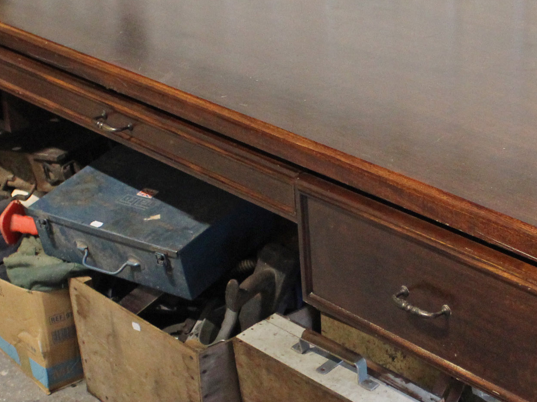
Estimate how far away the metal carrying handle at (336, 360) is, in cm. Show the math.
Edges: (291, 349), (375, 381)
Real size ≈ 15.8 cm
Size in pixels = √((375 - 291)² + (381 - 349)²) = 90 px
Focal length ≈ 1090 px
Depth = focal length · real size / size in pixels = 1090 · 15.8 / 90 = 191.4 cm
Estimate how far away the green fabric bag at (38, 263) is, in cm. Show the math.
Edges: (3, 260), (86, 269)
Real size ≈ 17.2 cm
Size in pixels = √((86 - 3)² + (269 - 260)²) = 83 px
Depth = focal length · real size / size in pixels = 1090 · 17.2 / 83 = 225.9 cm
